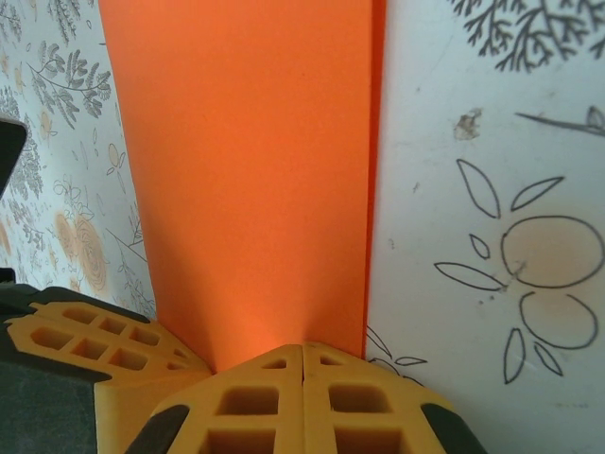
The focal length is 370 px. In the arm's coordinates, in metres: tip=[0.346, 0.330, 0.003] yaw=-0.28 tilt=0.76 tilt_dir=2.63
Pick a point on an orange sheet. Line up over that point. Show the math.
Orange sheet: pixel (244, 95)
Going straight down, the gripper lands at: (308, 360)
Offset right in the picture ≈ -0.019 m
Offset up in the picture ≈ 0.064 m
Picture right, in the arm's axes = (cos(yaw), sin(yaw)) = (cos(-0.28), sin(-0.28)) = (0.961, -0.276)
Picture up, in the arm's axes = (-sin(yaw), cos(yaw)) = (0.276, 0.961)
Move = offset right × picture right + offset up × picture up = -0.019 × (0.961, -0.276) + 0.064 × (0.276, 0.961) = (-0.001, 0.067) m
New position = tip + move = (0.346, 0.330) + (-0.001, 0.067) = (0.345, 0.397) m
Distance to move = √((-0.001)² + 0.067²) = 0.067 m
Already lined up (within 0.02 m)? 0.067 ≥ 0.02, so no
